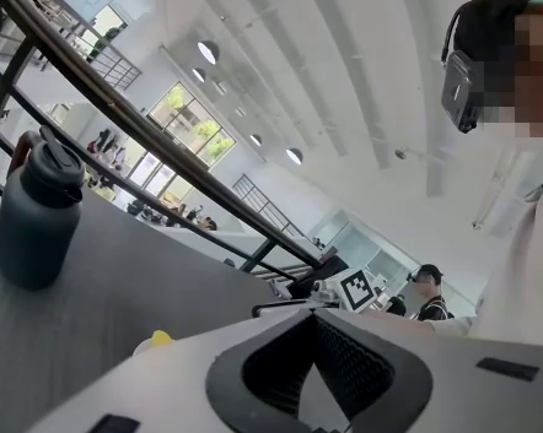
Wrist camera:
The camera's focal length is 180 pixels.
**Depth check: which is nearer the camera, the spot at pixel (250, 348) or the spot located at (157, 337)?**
The spot at pixel (250, 348)

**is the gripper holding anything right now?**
no, it doesn't look like the gripper is holding anything.

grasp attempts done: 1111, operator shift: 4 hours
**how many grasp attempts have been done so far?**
1111 grasp attempts have been done so far.

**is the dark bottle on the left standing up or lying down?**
standing upright

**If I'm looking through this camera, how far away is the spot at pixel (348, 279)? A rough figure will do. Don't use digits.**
Ten inches

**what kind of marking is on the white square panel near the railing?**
a black and white blocky marker

